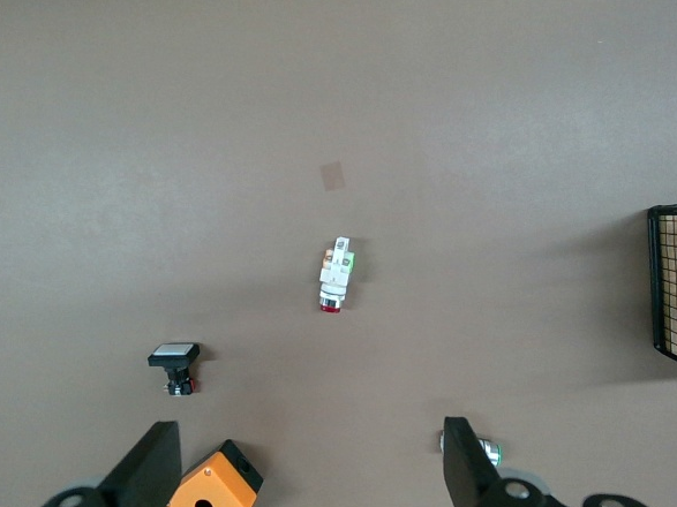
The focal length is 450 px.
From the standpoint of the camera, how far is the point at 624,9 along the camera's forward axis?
455mm

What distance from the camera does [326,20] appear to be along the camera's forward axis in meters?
0.488

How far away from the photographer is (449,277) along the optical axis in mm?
502

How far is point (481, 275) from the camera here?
1.635ft

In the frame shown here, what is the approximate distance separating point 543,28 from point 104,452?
0.726m

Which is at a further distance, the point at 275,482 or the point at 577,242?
the point at 275,482

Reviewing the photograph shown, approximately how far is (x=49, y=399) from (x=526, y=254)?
2.036 ft

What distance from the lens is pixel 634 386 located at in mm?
491

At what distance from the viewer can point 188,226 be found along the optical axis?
53.1cm

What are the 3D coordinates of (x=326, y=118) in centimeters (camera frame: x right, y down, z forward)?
(-1.3, -15.0, 49.9)

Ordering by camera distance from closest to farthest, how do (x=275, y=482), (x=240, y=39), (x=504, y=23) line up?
(x=504, y=23)
(x=240, y=39)
(x=275, y=482)

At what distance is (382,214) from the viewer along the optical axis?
50.4cm

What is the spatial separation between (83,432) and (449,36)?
0.655 metres

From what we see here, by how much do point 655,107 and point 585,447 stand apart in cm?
38.1

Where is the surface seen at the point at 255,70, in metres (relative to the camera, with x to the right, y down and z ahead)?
(-0.093, -0.205, 0.503)

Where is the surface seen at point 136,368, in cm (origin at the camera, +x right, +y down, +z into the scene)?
(-25.3, 14.4, 55.8)

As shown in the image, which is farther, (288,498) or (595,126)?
(288,498)

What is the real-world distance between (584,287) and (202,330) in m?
0.443

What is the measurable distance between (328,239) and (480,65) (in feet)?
0.817

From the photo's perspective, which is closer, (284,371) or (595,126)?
(595,126)

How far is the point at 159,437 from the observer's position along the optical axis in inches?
5.35

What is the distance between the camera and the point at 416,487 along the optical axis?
20.98 inches

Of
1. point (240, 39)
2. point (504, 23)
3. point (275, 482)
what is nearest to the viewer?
point (504, 23)
